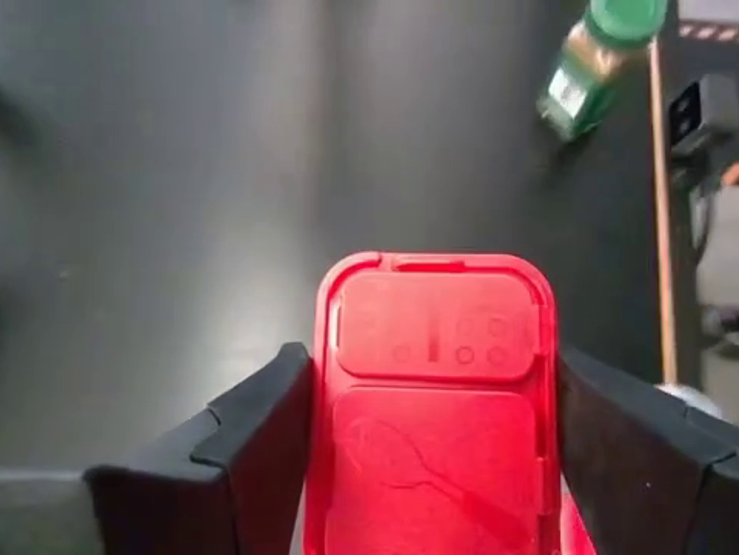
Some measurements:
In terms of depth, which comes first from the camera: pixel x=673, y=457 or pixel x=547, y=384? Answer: pixel x=673, y=457
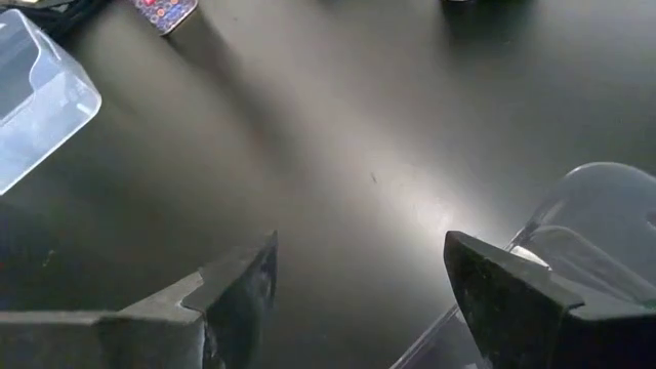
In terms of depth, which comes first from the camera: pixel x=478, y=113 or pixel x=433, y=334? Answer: pixel x=433, y=334
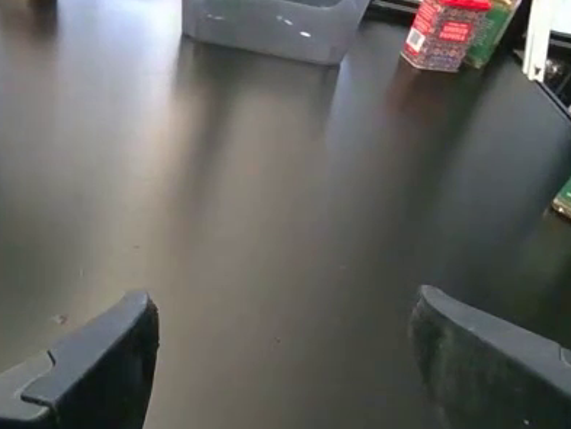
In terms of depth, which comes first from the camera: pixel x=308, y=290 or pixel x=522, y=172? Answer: pixel x=308, y=290
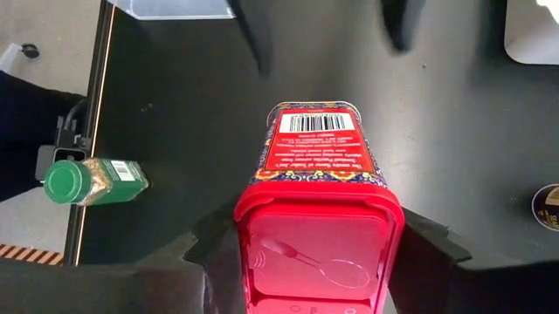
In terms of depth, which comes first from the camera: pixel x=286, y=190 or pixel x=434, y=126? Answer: pixel x=286, y=190
